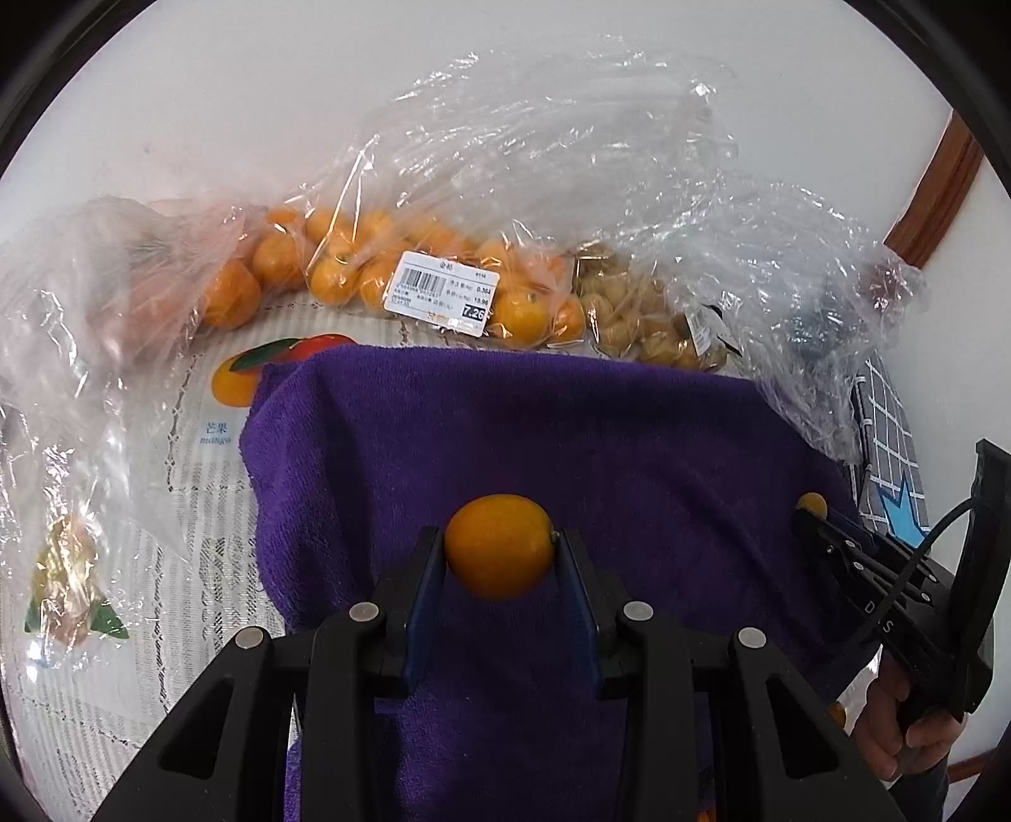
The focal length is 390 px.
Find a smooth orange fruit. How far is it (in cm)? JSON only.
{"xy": [500, 549], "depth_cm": 10.6}
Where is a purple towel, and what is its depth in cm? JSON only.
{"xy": [679, 478], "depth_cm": 19.9}
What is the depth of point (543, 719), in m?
0.12
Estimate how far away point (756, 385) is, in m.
0.21
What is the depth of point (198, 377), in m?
0.16
